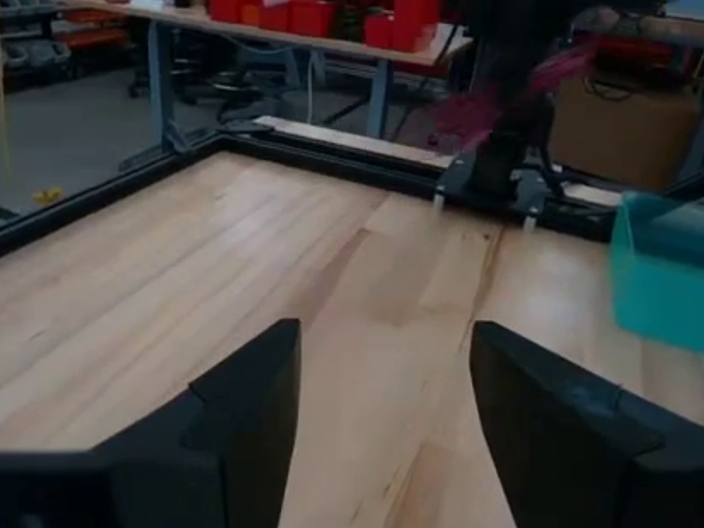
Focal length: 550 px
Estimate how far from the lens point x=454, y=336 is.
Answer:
0.462 m.
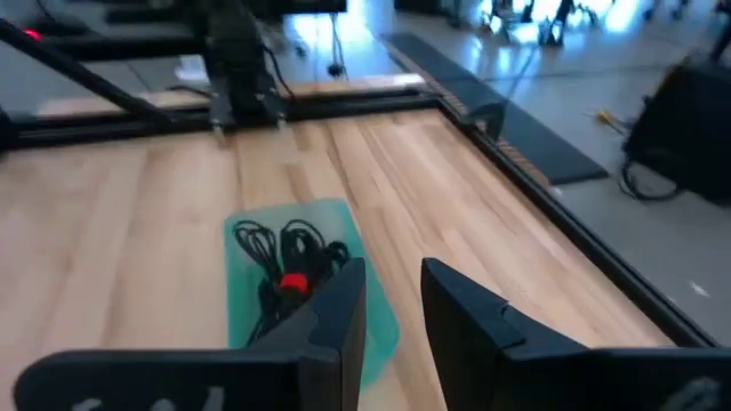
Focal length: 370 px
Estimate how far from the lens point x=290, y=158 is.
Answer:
0.567 m.
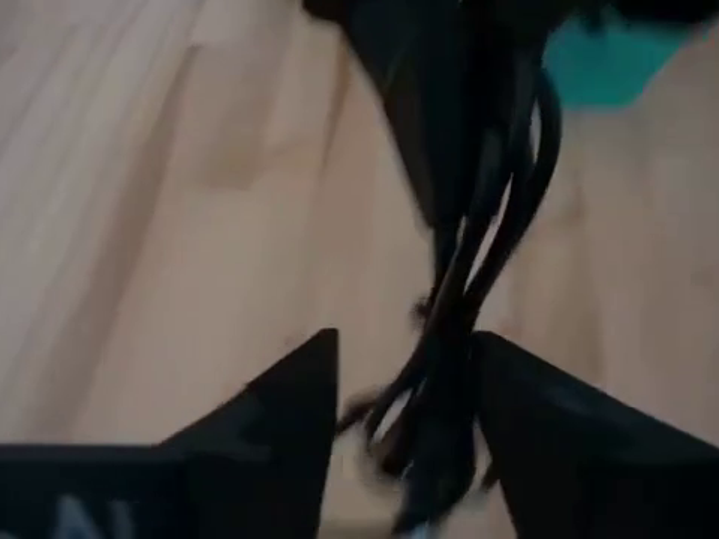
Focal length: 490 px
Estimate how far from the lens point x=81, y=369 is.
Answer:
0.308 m.
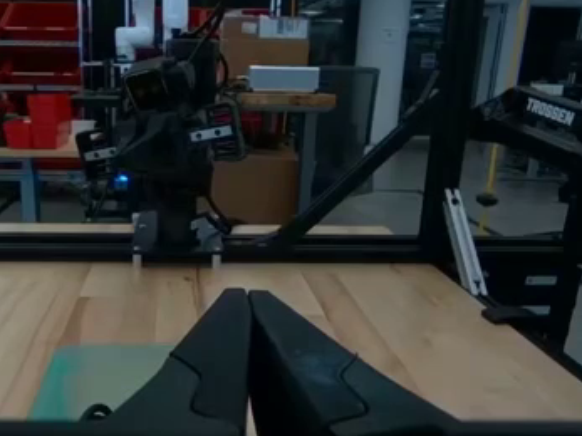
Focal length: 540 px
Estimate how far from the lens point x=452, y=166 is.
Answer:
0.797 m.
